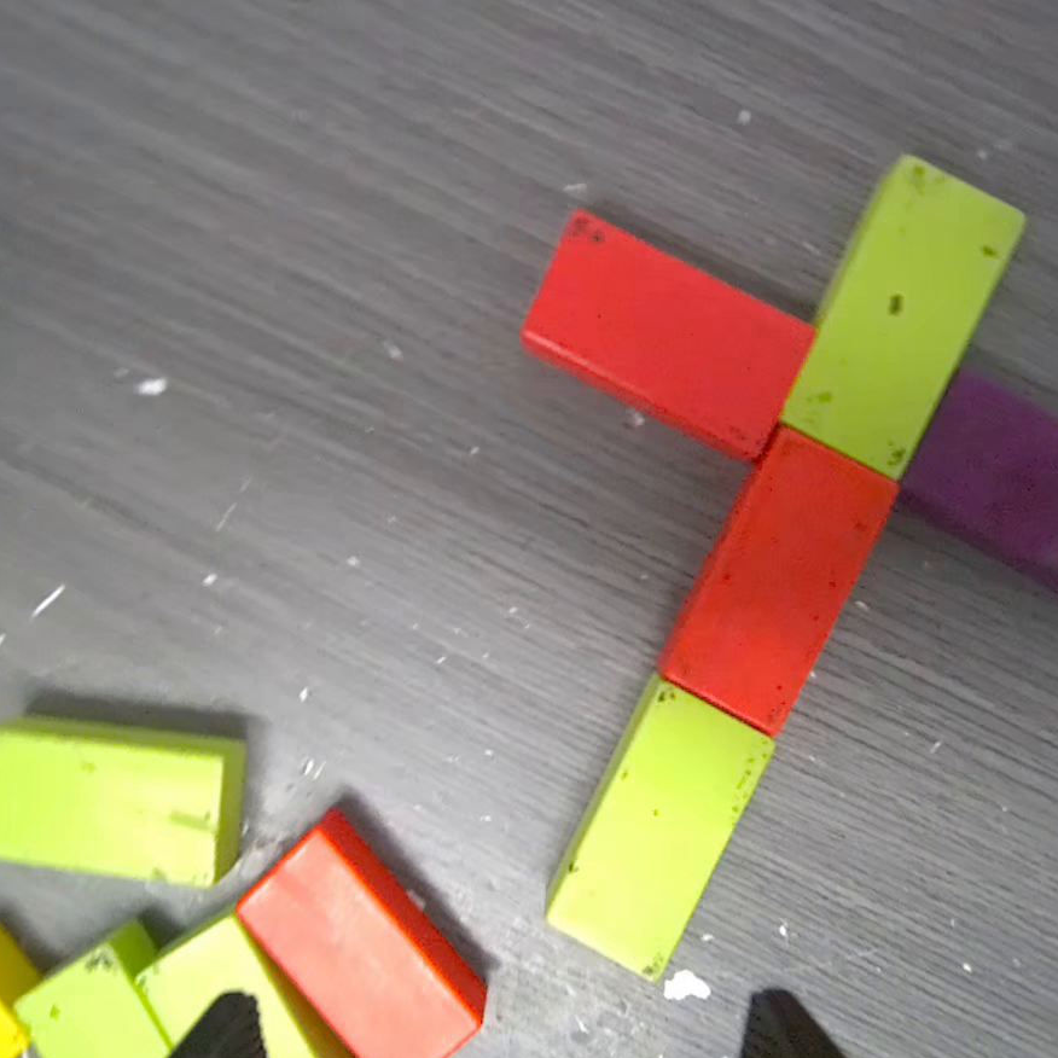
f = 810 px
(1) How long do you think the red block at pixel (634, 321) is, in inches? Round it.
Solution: Maybe 2 in.
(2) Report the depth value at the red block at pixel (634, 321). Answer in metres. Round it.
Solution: It's roughly 0.18 m from the lens.
